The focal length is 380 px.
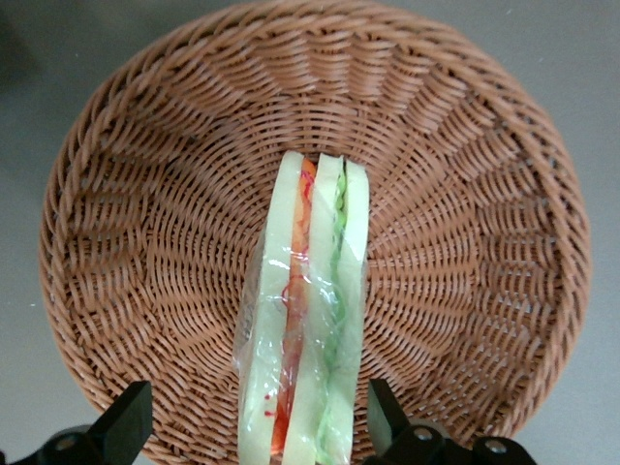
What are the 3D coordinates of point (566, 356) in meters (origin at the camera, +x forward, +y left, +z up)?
(0.202, -0.137, -0.065)

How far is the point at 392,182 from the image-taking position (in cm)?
22.3

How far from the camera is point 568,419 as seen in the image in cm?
27.6

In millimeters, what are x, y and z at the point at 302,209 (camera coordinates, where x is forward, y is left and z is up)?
(187, 5, 14)

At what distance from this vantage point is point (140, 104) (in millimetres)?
185

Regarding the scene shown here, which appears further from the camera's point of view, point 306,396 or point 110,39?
point 110,39

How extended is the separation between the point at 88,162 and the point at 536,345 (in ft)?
0.851

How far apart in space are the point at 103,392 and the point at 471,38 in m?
0.301

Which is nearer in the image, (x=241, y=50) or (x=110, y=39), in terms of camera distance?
(x=241, y=50)

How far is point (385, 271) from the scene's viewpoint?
0.238 meters

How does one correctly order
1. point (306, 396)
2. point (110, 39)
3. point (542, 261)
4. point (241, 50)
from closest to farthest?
point (306, 396), point (241, 50), point (542, 261), point (110, 39)

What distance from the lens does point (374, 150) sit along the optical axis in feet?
0.731

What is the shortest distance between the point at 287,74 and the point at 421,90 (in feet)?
0.235

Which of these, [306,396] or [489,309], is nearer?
[306,396]

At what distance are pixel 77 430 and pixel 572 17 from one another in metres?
0.299

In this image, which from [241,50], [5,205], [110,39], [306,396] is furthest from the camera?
[5,205]

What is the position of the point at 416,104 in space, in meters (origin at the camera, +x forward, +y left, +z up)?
(0.203, -0.056, 0.072)

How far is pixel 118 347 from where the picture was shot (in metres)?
0.234

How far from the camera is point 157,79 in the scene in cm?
17.8

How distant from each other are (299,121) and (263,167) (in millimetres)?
35

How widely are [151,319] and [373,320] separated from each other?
5.87 inches

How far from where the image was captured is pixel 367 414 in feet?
0.483

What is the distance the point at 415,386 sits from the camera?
10.29 inches
